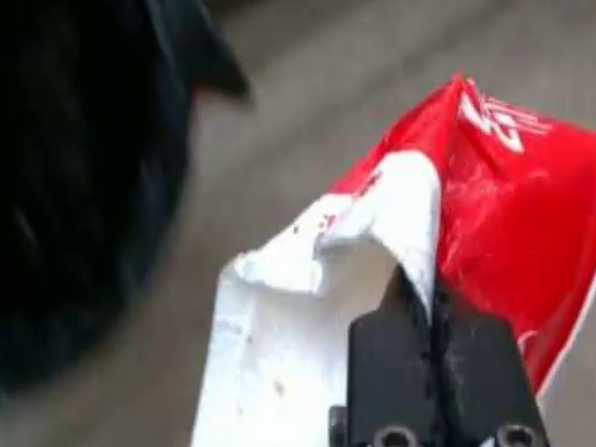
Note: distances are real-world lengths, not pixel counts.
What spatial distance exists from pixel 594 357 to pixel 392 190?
0.47m

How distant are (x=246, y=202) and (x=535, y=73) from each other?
43.9cm

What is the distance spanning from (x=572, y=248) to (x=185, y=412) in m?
0.47

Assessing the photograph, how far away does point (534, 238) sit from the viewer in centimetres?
14.2

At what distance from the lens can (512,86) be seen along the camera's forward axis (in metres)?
0.81

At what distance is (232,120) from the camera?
86.5cm

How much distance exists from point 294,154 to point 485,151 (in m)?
0.65

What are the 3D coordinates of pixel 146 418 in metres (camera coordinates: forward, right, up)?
(0.559, -0.142, -0.140)

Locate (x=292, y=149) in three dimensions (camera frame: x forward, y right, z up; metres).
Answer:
(0.799, -0.005, 0.072)

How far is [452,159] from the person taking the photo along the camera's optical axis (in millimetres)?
145

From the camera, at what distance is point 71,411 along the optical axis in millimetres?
581

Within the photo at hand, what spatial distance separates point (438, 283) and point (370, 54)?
0.83 m

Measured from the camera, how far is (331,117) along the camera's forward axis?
2.735ft

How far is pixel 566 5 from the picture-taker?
931mm

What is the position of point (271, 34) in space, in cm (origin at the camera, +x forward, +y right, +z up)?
(101.0, -4.0, 23.4)

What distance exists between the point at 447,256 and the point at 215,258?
562 millimetres

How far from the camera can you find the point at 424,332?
117 millimetres

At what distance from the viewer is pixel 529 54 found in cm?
85.9
